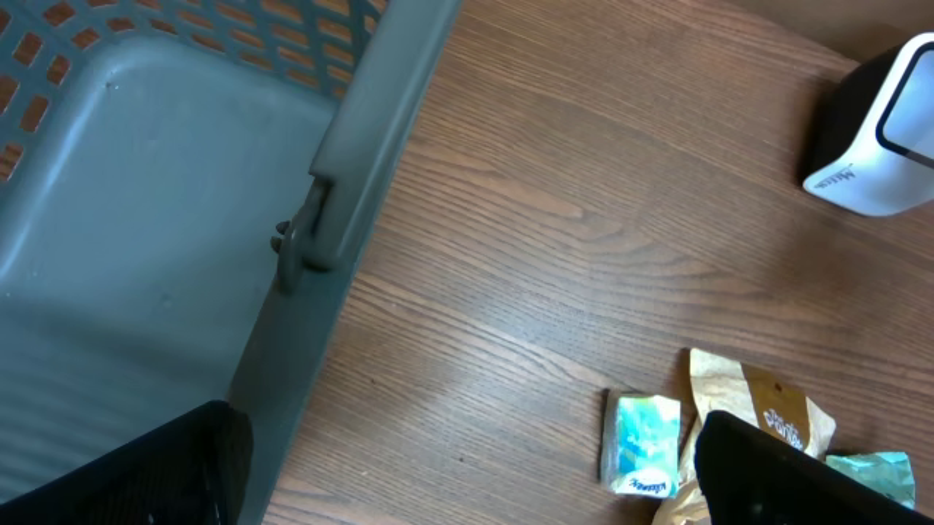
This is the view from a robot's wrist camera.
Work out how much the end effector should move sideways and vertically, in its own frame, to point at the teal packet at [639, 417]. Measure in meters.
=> To line the gripper up with the teal packet at [639, 417] in its own frame, it should move 0.129 meters right and 0.187 meters down.
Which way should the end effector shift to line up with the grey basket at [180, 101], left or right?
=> To reach the grey basket at [180, 101], the hand has to go left.
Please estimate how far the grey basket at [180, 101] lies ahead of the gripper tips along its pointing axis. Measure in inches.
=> The gripper's remaining advance to be level with the grey basket at [180, 101] is 11.6 inches.
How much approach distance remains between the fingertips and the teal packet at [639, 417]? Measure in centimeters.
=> The forward offset of the teal packet at [639, 417] from the gripper's fingertips along the gripper's axis is 19.7 centimeters.
